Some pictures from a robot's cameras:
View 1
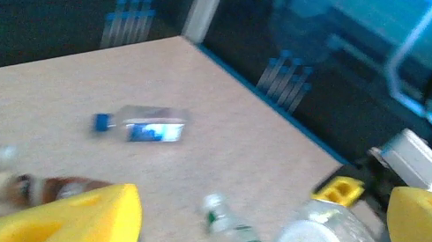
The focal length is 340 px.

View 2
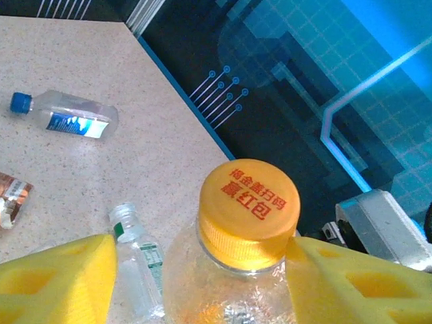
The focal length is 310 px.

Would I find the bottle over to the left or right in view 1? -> left
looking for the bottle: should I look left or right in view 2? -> left
